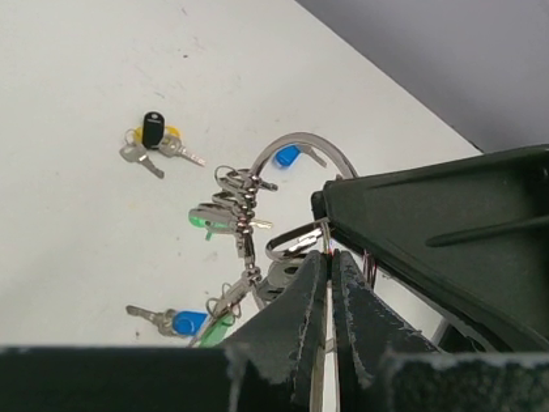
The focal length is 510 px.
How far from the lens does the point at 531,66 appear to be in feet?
2.154

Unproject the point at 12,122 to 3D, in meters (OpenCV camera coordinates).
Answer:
(-0.262, -0.084, 0.543)

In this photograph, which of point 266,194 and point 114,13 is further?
point 114,13

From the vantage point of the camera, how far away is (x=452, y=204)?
16.2 cm

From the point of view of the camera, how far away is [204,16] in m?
0.698

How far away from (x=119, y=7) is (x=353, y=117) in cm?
32.8

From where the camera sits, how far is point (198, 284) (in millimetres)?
512

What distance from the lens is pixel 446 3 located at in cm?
68.2

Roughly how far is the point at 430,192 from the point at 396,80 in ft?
2.266

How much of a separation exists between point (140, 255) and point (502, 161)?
41.0 centimetres

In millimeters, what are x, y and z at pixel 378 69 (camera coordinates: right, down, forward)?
(155, -203, 750)

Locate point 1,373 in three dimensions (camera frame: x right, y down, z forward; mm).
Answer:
(-18, 11, 36)

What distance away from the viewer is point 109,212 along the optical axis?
524mm

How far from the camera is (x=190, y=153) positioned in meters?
0.582

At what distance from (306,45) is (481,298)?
2.063 ft

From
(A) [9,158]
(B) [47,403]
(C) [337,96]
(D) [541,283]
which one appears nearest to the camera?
(B) [47,403]

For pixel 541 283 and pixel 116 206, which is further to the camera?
pixel 116 206

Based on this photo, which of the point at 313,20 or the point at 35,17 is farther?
the point at 313,20

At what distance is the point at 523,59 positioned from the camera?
659 mm

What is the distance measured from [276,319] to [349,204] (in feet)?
0.240

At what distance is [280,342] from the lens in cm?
8.5

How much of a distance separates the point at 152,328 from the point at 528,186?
0.388 m

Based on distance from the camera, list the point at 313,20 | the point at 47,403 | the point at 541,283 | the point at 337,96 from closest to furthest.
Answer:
the point at 47,403, the point at 541,283, the point at 337,96, the point at 313,20
